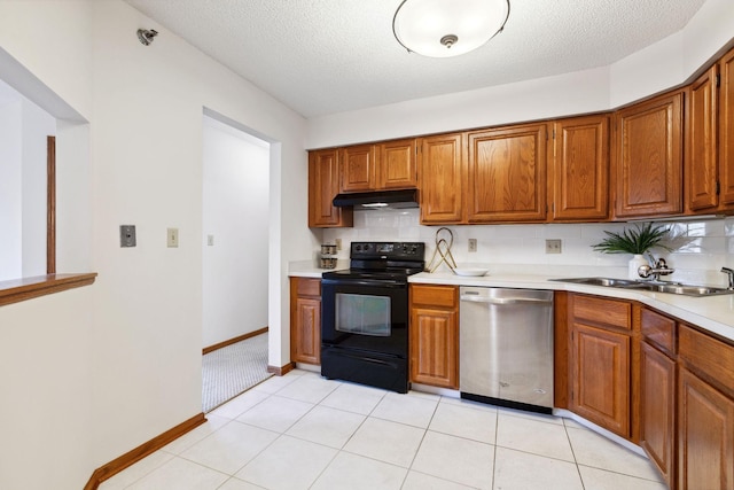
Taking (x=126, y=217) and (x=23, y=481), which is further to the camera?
(x=126, y=217)

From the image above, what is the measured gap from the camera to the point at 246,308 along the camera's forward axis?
3.91 meters

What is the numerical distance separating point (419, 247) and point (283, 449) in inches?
74.6

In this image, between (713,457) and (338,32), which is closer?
(713,457)

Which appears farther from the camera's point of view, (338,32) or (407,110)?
(407,110)

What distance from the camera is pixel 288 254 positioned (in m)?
2.97

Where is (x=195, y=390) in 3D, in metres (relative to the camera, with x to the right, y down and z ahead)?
(-1.11, 0.94, 2.05)

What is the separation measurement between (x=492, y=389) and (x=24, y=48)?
9.52 ft

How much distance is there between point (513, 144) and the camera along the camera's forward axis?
249 centimetres

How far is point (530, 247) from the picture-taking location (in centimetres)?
270

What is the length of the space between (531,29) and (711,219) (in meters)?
1.64

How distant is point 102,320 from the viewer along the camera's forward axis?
155 cm

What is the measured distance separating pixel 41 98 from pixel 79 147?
0.85 feet

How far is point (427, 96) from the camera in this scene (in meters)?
2.72

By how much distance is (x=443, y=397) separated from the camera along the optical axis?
2.43m

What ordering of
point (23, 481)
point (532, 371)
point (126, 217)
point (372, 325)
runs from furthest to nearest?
1. point (372, 325)
2. point (532, 371)
3. point (126, 217)
4. point (23, 481)

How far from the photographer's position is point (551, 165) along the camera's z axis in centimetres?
239

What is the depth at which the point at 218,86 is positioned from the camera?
2219 millimetres

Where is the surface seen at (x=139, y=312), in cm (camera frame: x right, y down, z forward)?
(-123, 37, 172)

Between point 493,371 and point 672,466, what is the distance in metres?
0.98

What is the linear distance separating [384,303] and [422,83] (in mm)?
1757

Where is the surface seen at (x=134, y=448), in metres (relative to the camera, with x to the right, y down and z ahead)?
(-1.23, 1.08, 1.69)

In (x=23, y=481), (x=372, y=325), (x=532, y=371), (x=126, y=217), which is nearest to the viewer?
(x=23, y=481)
